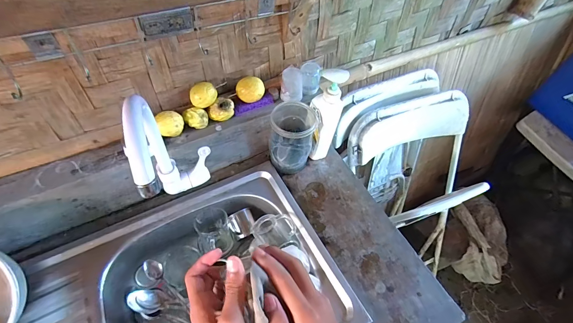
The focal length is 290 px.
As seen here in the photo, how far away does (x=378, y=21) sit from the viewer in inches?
30.39

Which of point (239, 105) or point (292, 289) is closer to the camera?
point (292, 289)

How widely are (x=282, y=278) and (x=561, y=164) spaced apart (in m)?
1.42

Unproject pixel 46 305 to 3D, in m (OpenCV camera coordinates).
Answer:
(-0.457, 0.272, 0.559)

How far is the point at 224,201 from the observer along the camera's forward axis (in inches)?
26.39

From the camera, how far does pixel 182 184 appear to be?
57.8 centimetres

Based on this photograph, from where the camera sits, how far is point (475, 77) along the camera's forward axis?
1.16m

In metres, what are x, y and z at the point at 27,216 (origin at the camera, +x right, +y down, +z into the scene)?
(-0.468, 0.099, 0.532)

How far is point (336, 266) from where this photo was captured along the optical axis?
583 mm

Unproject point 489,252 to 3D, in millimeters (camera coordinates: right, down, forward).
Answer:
(894, 401, 1297)

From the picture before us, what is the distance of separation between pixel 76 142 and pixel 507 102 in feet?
5.88

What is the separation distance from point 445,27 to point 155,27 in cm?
90.6

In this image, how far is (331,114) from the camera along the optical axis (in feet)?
2.08

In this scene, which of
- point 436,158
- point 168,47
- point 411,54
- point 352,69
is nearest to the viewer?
point 168,47

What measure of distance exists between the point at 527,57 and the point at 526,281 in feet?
3.75

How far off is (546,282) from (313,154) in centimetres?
172.4

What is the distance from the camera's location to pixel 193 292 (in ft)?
1.05

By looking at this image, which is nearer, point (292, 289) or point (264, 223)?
point (292, 289)

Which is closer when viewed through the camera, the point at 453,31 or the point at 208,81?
the point at 208,81

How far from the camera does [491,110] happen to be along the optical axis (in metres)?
1.43

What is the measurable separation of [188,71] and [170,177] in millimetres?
217

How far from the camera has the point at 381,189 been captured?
109.8 cm

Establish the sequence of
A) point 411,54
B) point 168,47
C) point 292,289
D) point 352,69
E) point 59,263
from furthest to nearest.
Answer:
point 411,54 → point 352,69 → point 59,263 → point 168,47 → point 292,289
